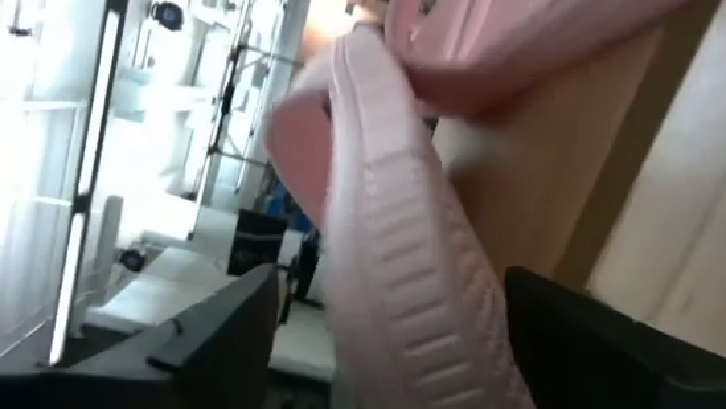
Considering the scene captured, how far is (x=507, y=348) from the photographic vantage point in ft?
0.31

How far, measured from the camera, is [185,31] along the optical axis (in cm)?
412.3

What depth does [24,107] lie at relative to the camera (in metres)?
2.73

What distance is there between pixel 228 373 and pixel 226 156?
15.069 ft

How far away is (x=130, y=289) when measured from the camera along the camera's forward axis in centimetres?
413.5

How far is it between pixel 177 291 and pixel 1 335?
1496 mm

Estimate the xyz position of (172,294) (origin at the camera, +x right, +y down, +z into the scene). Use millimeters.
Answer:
(-1901, 897, 4228)

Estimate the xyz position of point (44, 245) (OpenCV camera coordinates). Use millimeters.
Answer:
(-2437, 313, 3219)

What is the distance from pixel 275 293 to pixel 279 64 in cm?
450.3

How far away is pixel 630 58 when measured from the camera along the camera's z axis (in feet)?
0.41

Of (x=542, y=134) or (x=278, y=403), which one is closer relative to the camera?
(x=542, y=134)

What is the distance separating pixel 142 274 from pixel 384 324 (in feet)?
15.86

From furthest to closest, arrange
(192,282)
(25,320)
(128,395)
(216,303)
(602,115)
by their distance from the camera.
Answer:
(192,282) → (25,320) → (602,115) → (216,303) → (128,395)

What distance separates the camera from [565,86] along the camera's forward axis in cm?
15.2

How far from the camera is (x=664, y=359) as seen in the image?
61 millimetres

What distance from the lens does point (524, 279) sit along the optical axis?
95 millimetres

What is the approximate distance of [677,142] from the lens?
0.952 ft

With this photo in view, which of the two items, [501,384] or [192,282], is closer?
[501,384]

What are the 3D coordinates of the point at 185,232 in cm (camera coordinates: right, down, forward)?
(-186.6, 29.3, 448.2)

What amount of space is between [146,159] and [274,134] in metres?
4.58

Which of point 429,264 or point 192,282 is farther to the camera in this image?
point 192,282

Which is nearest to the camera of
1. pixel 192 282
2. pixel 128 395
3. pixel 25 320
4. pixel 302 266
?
pixel 128 395

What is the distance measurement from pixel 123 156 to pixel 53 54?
46.05 inches
